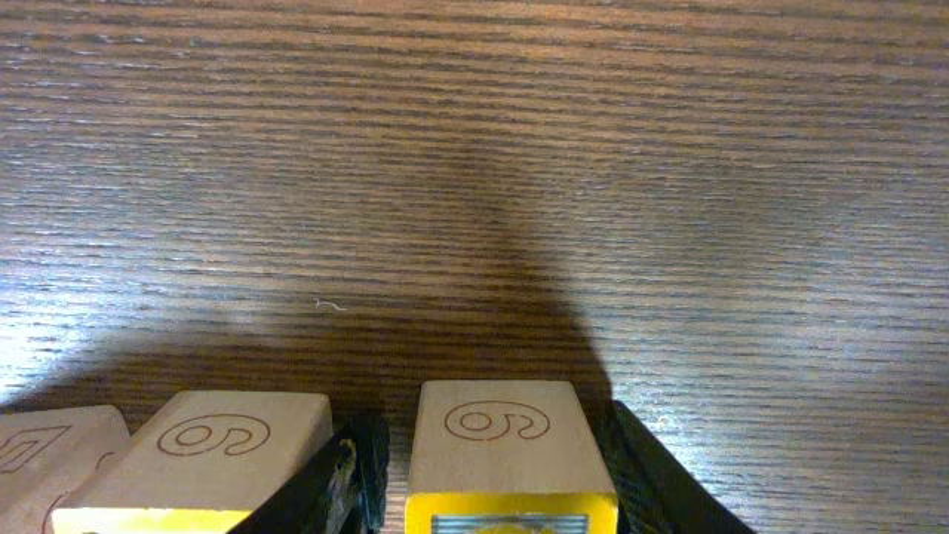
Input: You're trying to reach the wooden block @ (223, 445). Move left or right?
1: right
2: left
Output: 2
